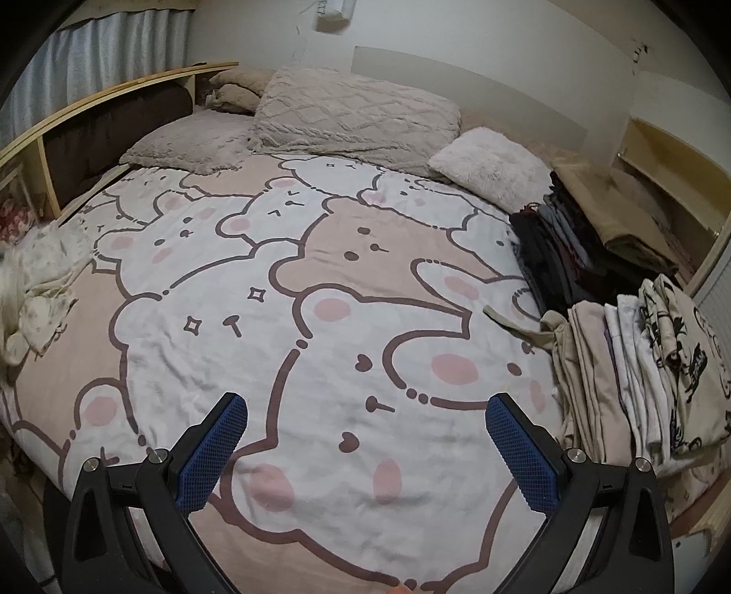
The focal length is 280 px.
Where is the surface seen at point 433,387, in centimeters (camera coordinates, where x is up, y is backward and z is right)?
(-8.5, -31.5, 7.6)

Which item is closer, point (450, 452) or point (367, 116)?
point (450, 452)

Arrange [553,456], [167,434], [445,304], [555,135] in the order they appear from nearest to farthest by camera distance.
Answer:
[553,456]
[167,434]
[445,304]
[555,135]

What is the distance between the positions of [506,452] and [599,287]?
16.19 inches

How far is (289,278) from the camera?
0.401 metres

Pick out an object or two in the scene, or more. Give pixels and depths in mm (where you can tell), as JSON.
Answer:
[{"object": "wooden shelf", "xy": [114, 92]}, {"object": "bed cover", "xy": [320, 283], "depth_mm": 401}, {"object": "white garment", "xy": [41, 283]}]

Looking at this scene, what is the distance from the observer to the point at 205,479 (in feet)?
0.224

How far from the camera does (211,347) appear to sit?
0.302 m

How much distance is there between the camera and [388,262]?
18.11 inches

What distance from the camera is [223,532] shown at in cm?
16.8

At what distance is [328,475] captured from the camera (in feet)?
0.751

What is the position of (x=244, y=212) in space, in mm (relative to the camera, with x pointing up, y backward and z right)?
(208, -511, -252)

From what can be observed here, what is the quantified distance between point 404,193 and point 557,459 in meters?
0.687

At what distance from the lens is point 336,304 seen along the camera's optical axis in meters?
0.380

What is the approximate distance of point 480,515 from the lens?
0.211 m

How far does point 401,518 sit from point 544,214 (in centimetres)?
57.0

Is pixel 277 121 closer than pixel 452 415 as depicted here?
No

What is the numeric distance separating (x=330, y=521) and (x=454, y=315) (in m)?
0.314
